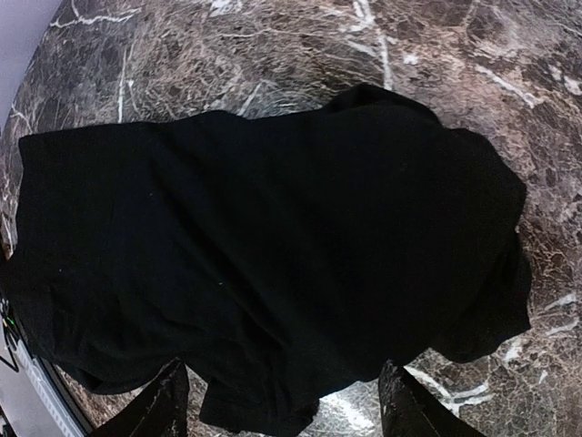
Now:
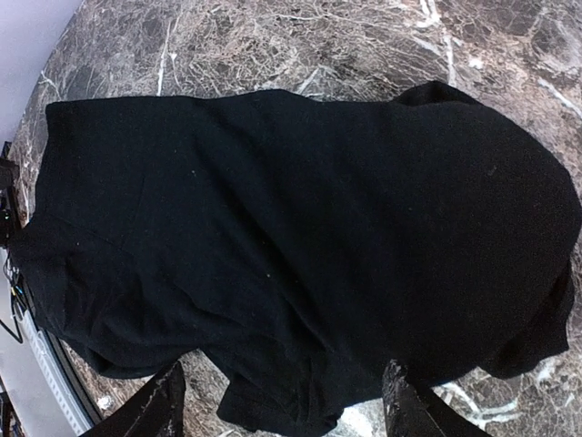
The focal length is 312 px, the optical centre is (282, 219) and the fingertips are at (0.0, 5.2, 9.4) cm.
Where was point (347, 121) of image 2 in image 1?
[275, 135]
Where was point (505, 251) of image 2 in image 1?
[428, 239]
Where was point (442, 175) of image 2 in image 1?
[360, 177]
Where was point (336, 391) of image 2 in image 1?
[298, 386]
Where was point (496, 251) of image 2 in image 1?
[420, 240]
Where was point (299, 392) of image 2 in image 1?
[265, 389]
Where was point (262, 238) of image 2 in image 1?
[212, 250]
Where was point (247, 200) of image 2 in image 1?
[198, 216]
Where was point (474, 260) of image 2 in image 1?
[399, 251]
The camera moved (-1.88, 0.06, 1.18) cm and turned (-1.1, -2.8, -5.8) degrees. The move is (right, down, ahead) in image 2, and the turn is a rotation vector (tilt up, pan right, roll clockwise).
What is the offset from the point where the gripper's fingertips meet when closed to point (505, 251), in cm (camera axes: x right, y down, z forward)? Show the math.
Same point in image 1: (428, 239)
Lens distortion: too large to triangulate
Depth by eye ≈ 8.2 cm
Right of the camera ≈ 7.1 cm
Down from the camera ≈ 1.0 cm
From the fingertips = (right, down, depth) − fingertips = (7.1, 1.0, 8.2) − (0.0, 5.2, 9.4) = (7.1, -4.2, -1.2) cm
Is that point where the fingertips would close? no
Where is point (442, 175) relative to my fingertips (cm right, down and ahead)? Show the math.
Same point in image 1: (360, 177)
Lens distortion: too large to triangulate
Depth by eye ≈ 9.3 cm
Right of the camera ≈ 5.3 cm
Down from the camera ≈ -1.4 cm
From the fingertips = (right, down, depth) − fingertips = (5.3, -1.4, 9.3) − (0.0, 5.2, 9.4) = (5.3, -6.6, -0.1) cm
Is that point where the fingertips would close? no
